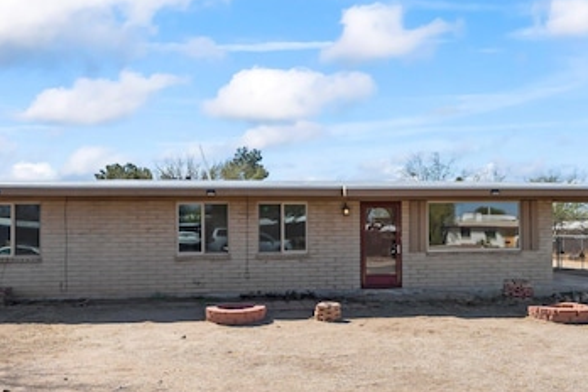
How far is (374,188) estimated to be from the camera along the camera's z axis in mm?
13488

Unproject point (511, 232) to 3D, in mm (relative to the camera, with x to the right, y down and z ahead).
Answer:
(5266, 896, 15191)

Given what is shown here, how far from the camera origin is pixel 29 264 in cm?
1394

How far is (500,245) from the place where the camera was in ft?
49.6

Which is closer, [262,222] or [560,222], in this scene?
[262,222]

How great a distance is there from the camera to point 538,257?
15.1 meters

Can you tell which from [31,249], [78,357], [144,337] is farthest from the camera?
[31,249]

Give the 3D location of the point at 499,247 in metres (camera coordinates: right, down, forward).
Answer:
(4.96, 1.26, 15.11)

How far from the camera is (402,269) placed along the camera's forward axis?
48.7ft

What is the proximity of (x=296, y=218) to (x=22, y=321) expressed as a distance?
6269 mm

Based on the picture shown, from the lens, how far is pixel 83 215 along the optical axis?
14.2 meters

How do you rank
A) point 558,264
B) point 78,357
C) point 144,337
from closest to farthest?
point 78,357, point 144,337, point 558,264

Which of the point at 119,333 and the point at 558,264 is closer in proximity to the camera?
the point at 119,333

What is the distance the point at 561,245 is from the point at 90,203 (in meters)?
23.7

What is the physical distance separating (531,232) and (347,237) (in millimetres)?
4507

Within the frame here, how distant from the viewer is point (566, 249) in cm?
3283

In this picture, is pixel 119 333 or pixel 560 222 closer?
pixel 119 333

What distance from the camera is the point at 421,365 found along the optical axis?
755cm

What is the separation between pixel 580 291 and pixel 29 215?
1292 centimetres

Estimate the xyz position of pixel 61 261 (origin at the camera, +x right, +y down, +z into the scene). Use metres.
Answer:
(-5.13, 1.46, 14.02)

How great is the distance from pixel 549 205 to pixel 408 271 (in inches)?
151

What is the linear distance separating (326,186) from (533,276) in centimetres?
562

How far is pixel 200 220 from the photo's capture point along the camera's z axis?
47.6 feet
